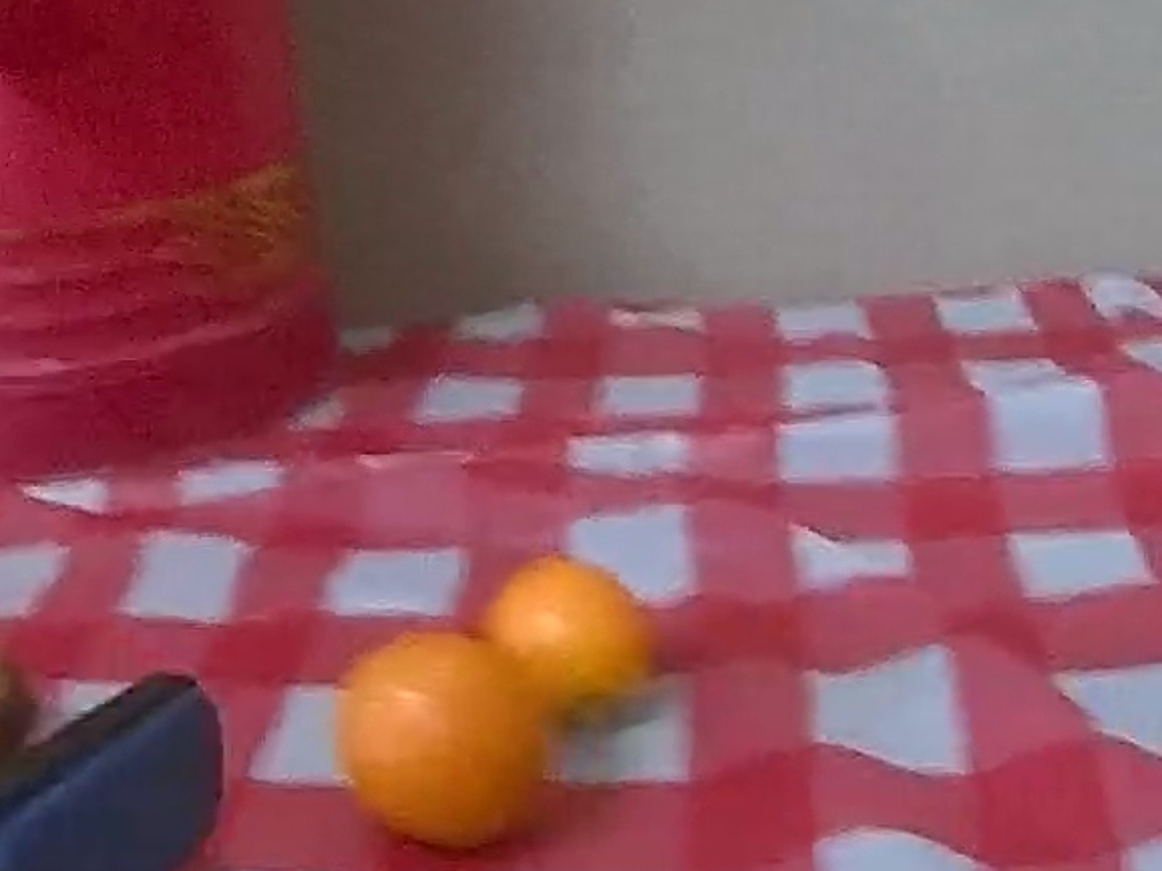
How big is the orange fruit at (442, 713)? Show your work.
Actual size ≈ 3.8 cm
Edges: (442, 632), (442, 847)
Apparent size = 847 - 632 = 215 px
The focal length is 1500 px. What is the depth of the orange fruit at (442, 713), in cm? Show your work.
Distance = focal length × actual size / apparent size = 1500 × 3.8 / 215 = 26.5 cm
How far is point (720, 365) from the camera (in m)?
0.47
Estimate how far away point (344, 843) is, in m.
0.26
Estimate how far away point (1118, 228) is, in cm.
53.9
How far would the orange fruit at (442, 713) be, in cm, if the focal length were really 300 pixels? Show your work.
Distance = focal length × actual size / apparent size = 300 × 3.8 / 215 = 5.3 cm
